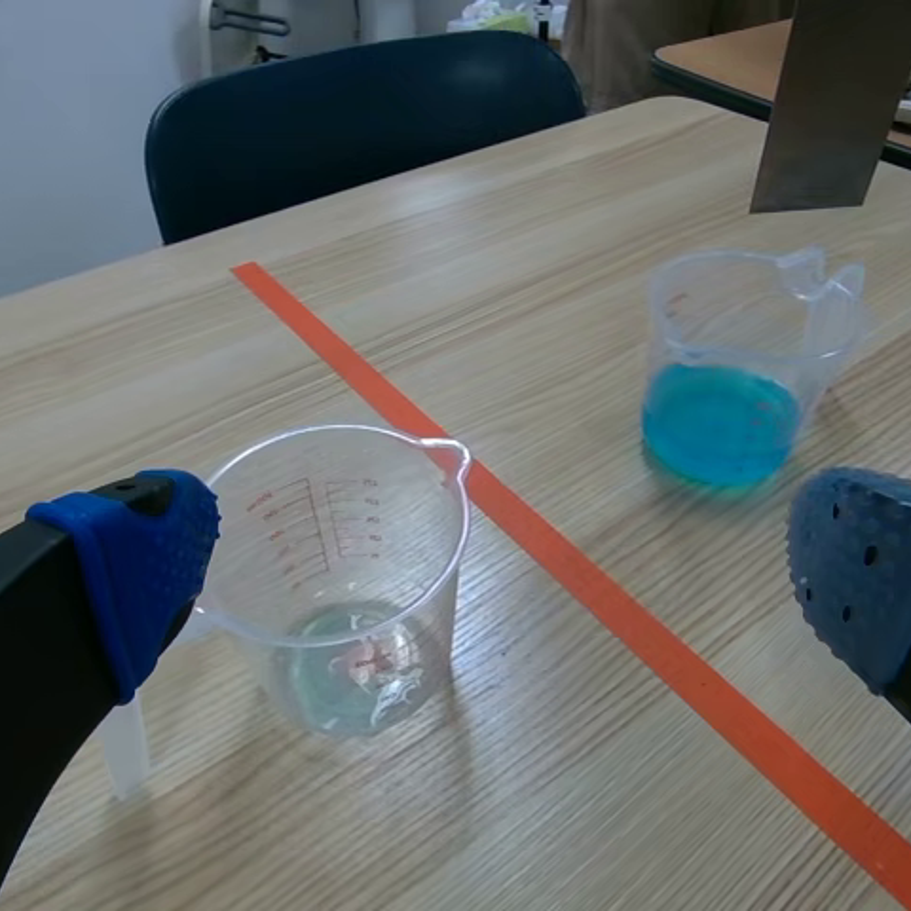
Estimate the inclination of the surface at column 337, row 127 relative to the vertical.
33 degrees
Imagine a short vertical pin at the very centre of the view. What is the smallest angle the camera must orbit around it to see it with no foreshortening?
43 degrees
